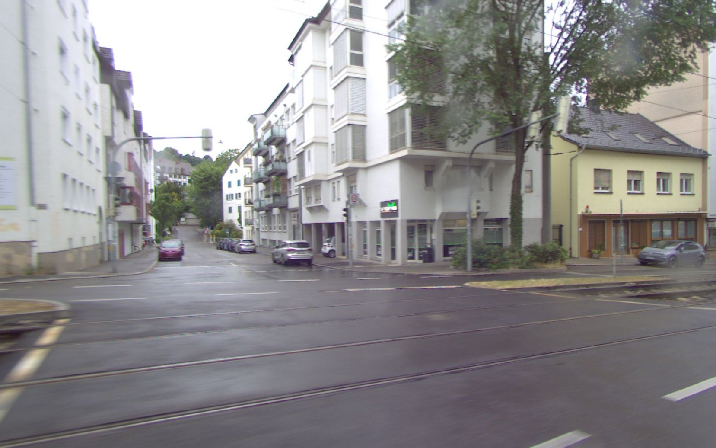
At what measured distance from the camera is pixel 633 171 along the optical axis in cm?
3015

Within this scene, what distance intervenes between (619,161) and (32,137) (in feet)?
108

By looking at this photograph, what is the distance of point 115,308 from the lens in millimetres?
8052

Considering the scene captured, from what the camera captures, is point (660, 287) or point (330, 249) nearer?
point (660, 287)

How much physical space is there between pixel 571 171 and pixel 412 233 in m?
12.1

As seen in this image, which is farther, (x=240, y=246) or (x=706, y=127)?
(x=240, y=246)

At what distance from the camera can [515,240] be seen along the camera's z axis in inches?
819

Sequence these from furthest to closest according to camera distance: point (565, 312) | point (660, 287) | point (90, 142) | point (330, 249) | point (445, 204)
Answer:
point (330, 249)
point (90, 142)
point (445, 204)
point (660, 287)
point (565, 312)

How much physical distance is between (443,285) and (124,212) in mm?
32208

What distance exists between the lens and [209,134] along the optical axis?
65.2 ft

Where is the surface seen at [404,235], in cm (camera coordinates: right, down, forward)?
(245, 58, 2231)

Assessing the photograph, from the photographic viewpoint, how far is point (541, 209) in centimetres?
2267

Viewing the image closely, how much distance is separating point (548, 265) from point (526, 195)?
6885 mm

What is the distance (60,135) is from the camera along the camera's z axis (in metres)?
19.5

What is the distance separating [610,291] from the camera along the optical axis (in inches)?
423

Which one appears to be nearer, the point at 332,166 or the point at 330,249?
the point at 332,166

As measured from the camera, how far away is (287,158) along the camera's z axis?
139ft

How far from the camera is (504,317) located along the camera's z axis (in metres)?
7.48

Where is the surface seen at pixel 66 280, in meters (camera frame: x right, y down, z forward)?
(-9.24, 1.73, 13.74)

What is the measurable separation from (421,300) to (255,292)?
13.0ft

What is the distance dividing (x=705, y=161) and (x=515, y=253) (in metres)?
24.3

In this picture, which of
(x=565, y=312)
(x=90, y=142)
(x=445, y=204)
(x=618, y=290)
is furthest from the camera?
(x=90, y=142)

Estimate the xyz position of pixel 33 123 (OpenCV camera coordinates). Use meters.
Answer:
(-11.95, -3.55, 16.11)
